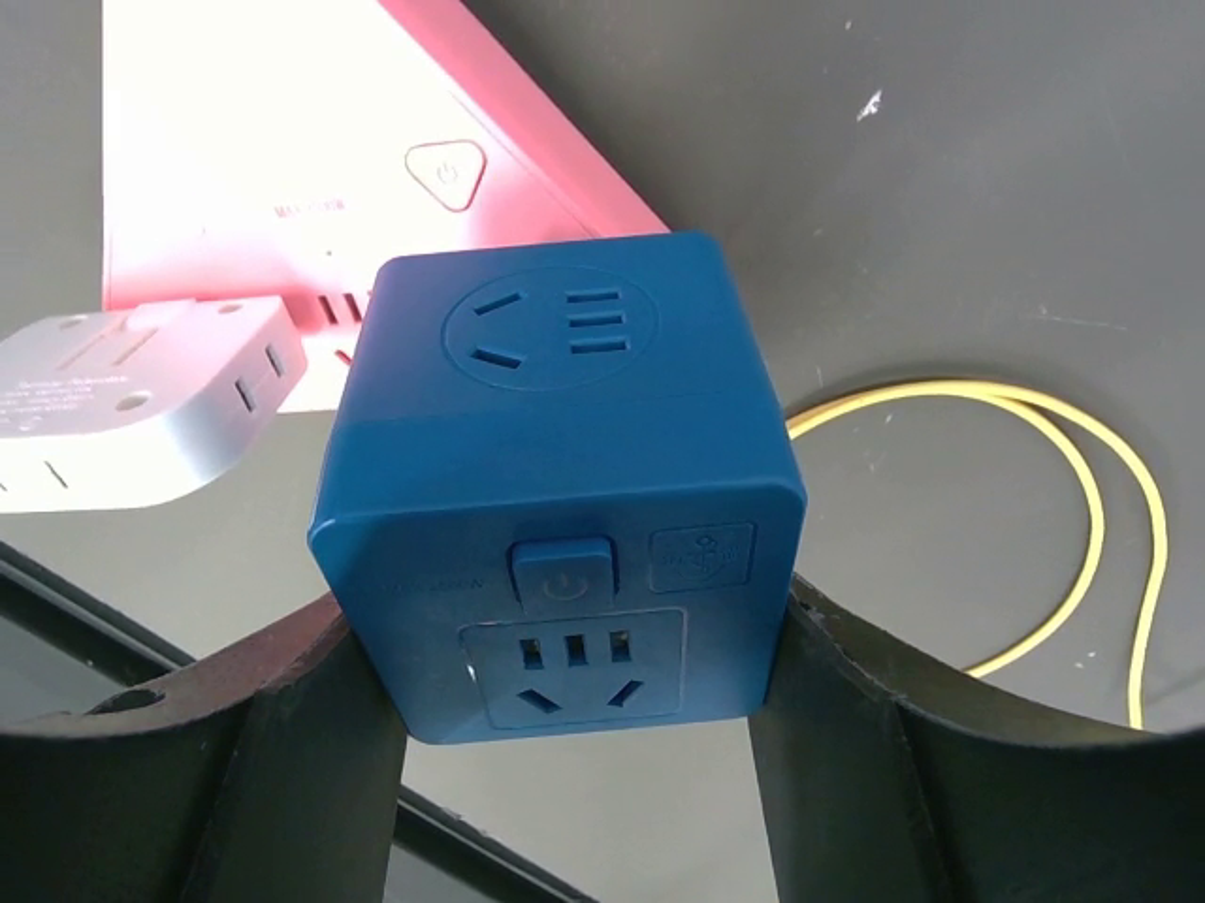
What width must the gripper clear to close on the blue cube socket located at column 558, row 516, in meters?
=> Probably around 0.055 meters.
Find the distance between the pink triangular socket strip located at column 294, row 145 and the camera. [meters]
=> Approximately 0.141 meters.
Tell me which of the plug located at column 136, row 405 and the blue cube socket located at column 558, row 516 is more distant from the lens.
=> The plug, by depth.
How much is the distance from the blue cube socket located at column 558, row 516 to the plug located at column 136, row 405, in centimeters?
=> I'd say 9.3 centimeters.
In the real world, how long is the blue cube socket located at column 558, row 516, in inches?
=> Somewhere around 3.0 inches.
